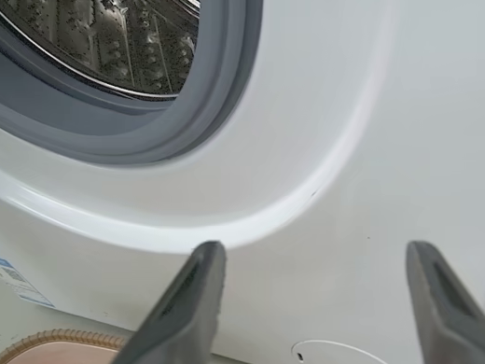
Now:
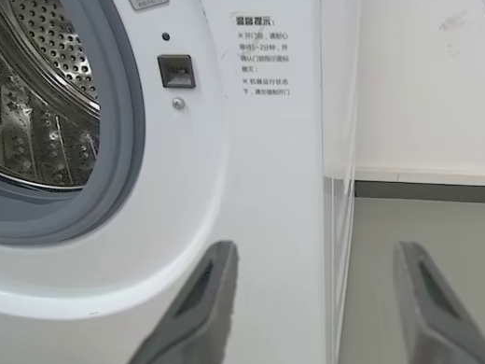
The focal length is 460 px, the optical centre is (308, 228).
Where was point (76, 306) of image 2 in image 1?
[175, 238]
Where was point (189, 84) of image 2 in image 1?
out of view
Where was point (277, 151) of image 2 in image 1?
[478, 24]
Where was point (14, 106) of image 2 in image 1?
[109, 4]
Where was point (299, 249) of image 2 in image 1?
[479, 186]
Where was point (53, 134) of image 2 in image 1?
[151, 37]
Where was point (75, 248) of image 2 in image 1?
[172, 170]
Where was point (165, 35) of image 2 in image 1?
out of view
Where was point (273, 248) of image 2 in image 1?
[438, 183]
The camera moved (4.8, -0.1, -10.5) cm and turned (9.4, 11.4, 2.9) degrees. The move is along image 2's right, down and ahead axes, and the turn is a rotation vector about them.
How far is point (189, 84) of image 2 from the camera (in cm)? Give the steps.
Same point in image 1: out of view, so can't triangulate
Estimated depth ~ 31.1 cm
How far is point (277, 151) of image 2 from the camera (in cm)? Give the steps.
Same point in image 1: (478, 24)
Lens distortion: small
Corrected for the turn = (478, 24) rotated by (-9.4, -11.4, -2.9) degrees = (366, 111)
Parallax in x = 366 - 277 = 89 px
Pixels from centre = 366 - 308 = 58 px
Depth = (focal length * move right - pixels from centre * move ahead) / parallax = (460 * 4.8 - 58 * (-10.5)) / 89 = (2208 - (-609)) / 89 = 2817 / 89 = 31.7 cm
